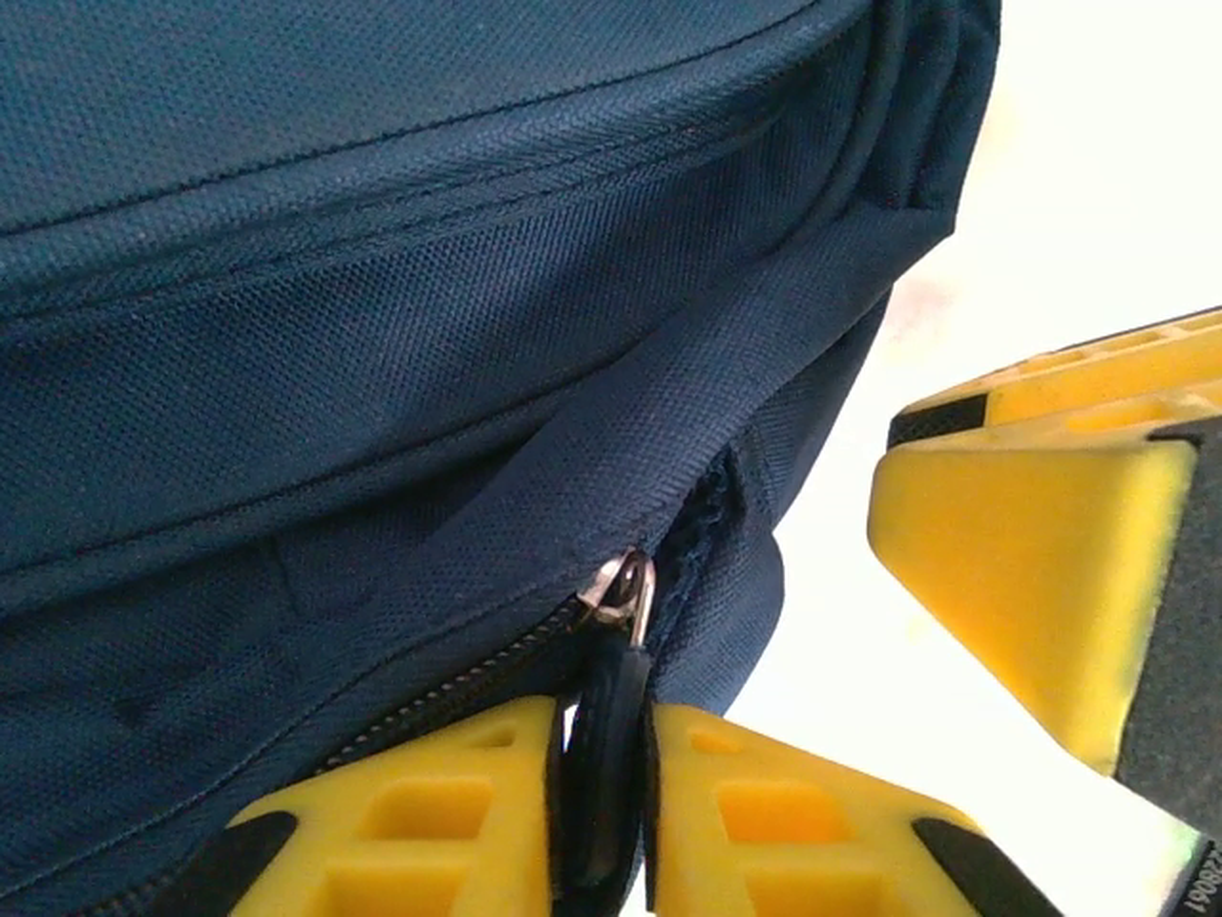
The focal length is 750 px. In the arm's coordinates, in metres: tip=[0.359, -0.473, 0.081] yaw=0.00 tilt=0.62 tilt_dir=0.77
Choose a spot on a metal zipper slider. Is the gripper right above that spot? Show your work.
Metal zipper slider: pixel (621, 589)
Spot straight below the gripper: (604, 739)
Offset right in the image ≈ 0.001 m
Offset up in the image ≈ 0.019 m
Image right, in the arm's axes = (cos(yaw), sin(yaw)) = (cos(0.00), sin(0.00)) = (1.000, 0.000)
Image up, in the arm's axes = (-sin(yaw), cos(yaw)) = (0.000, 1.000)
Move = offset right · image right + offset up · image up = 0.001 · (1.000, 0.000) + 0.019 · (0.000, 1.000) = (0.001, 0.019) m
Goal = tip + move = (0.359, -0.473) + (0.001, 0.019) = (0.360, -0.454) m
Distance to move = √(0.001² + 0.019²) = 0.019 m
Lined up (within 0.02 m)? 0.019 < 0.02, so yes
